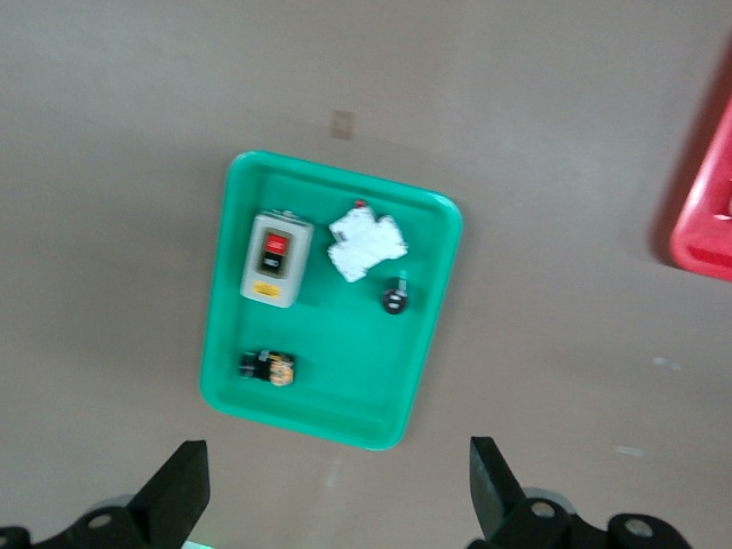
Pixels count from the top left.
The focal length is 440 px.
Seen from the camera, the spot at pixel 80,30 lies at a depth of 19 inches.
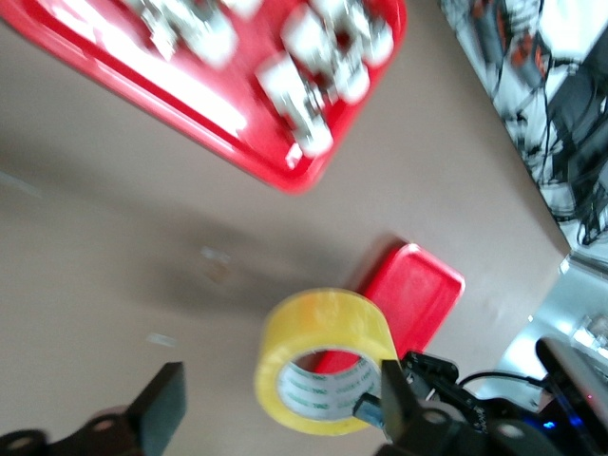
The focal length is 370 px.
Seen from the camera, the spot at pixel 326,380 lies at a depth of 15 inches.
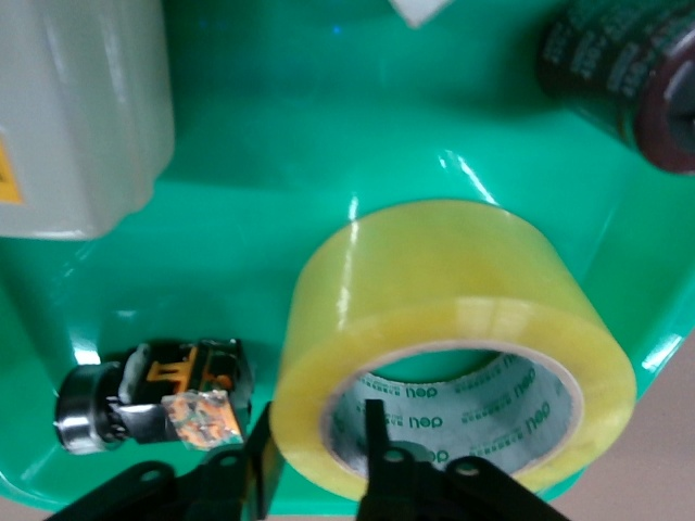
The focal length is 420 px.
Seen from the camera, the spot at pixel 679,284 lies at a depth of 5 inches.
